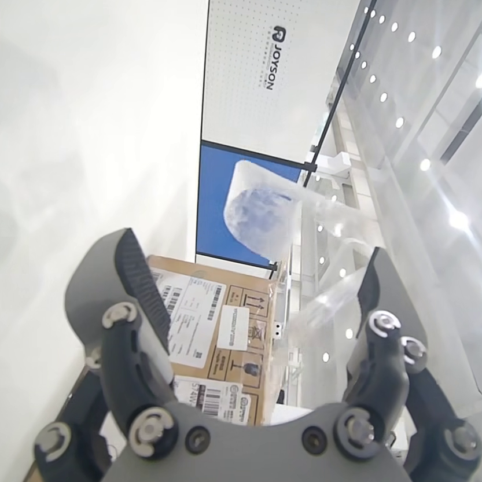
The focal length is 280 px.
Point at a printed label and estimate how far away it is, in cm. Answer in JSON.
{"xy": [190, 300], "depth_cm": 28.9}
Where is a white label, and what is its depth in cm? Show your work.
Pixel: (234, 319)
Edge pixels: (231, 349), (236, 307)
Size in the image = sqrt((236 - 231)**2 + (349 - 307)**2) = 42 px
Real size ~ 4.5 cm
Depth = focal length * real size / size in the image = 280 * 4.5 / 42 = 30.0 cm
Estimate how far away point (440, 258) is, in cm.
507.0
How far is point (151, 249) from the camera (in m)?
0.33
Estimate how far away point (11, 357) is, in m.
0.15
